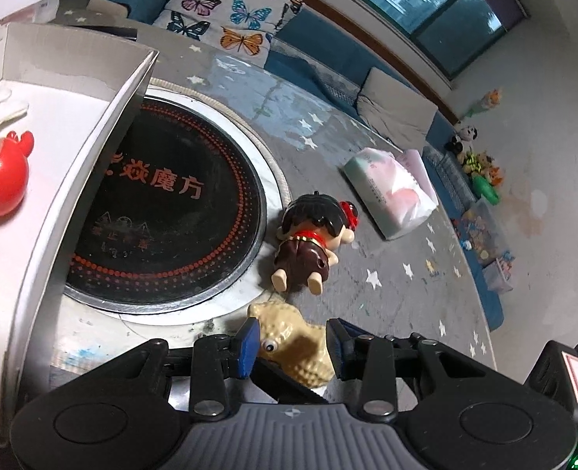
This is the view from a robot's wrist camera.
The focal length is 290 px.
distance camera the doll seen at 312,241
Reply in plain English.
Depth: 21.7 centimetres.
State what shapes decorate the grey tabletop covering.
White stars
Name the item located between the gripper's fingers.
A tan peanut-shaped toy
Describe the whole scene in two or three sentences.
A black gripper reaches over a grey table, with a tan toy between its blue-tipped fingers. A doll with dark brown hair, a pink and white soft pack and a round black cooktop are also on the table, and a white container with a red item in it is at the left. Behind the table are a blue sofa with cushions, more toys and a pale floor.
Find the real distance, not the image one, between the tissue pack seen at 393,190 and the butterfly cushion seen at 222,15. Reply in plain English.
That's roughly 135.1 centimetres.
depth of the round black induction cooktop seen at 163,213
Reply in plain English.
It's roughly 21.5 centimetres from the lens.
